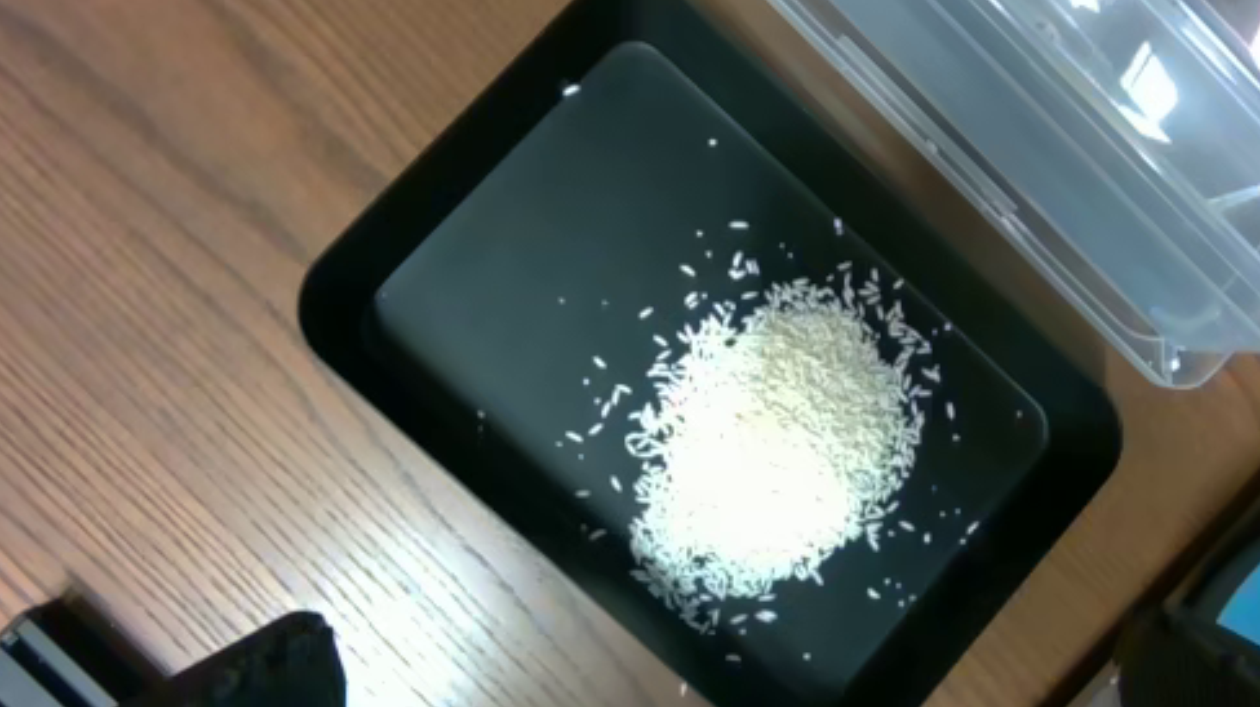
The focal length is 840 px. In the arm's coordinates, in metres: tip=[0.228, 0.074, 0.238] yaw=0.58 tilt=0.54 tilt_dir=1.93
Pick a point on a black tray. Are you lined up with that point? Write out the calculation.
Black tray: at (636, 140)
Going straight down, the gripper lands at: (643, 480)
Gap right in the image ~ -0.005 m
Gap up in the image ~ 0.140 m
Image right, in the arm's axes = (cos(yaw), sin(yaw)) = (cos(0.58), sin(0.58)) = (0.836, 0.548)
Image up, in the arm's axes = (-sin(yaw), cos(yaw)) = (-0.548, 0.836)
Move = gap right * image right + gap up * image up = -0.005 * (0.836, 0.548) + 0.140 * (-0.548, 0.836) = (-0.081, 0.114) m
New position = tip + move = (0.228, 0.074) + (-0.081, 0.114) = (0.147, 0.188) m
Length of the move = sqrt((-0.081)**2 + 0.114**2) = 0.140 m
Lined up (within 0.02 m)? 0.140 >= 0.02, so no
